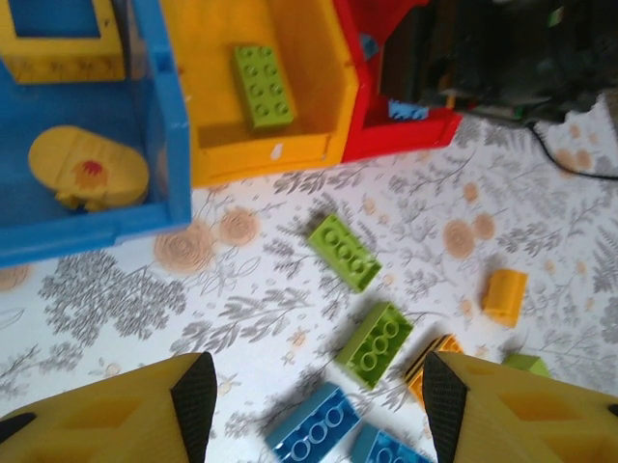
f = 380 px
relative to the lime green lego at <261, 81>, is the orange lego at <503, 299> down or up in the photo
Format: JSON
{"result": "down"}
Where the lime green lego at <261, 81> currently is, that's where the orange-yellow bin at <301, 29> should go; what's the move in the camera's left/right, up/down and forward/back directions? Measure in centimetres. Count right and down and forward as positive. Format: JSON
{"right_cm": -3.1, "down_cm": 3.7, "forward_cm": 0.6}
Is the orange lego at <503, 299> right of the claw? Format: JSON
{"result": true}
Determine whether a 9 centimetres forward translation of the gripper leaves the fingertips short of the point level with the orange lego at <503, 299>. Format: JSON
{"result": true}
